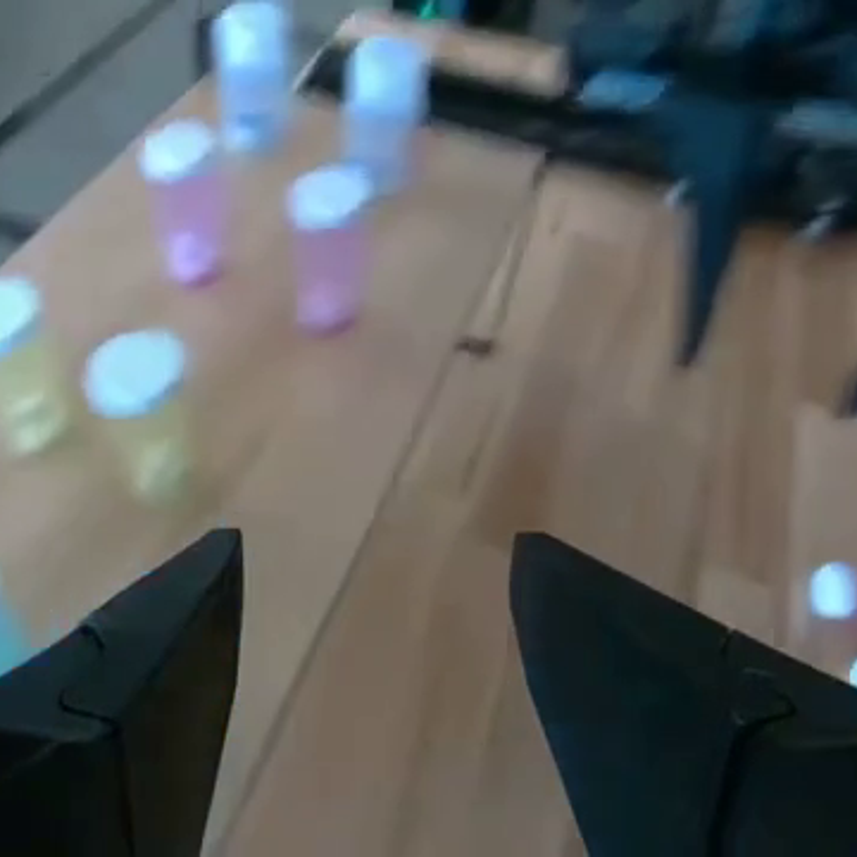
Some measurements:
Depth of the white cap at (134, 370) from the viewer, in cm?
22 centimeters
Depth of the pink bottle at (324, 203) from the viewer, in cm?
27 centimeters
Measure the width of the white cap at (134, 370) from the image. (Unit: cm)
3 centimeters
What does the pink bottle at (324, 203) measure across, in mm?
27 millimeters
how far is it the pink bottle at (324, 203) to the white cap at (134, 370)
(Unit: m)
0.10 meters
